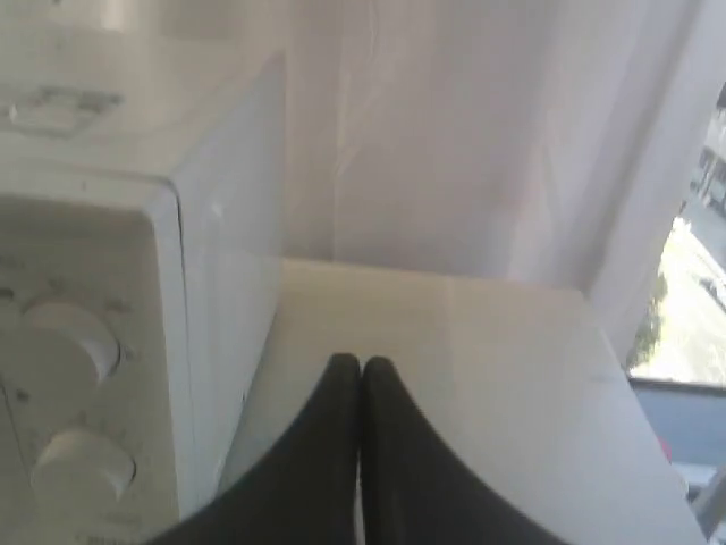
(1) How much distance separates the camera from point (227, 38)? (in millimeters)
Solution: 610
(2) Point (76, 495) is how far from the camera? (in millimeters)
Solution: 321
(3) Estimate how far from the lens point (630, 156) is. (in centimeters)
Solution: 63.6
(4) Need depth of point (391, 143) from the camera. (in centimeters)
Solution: 65.8
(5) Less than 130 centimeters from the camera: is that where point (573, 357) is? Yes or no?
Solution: Yes.
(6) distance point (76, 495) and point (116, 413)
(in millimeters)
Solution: 79
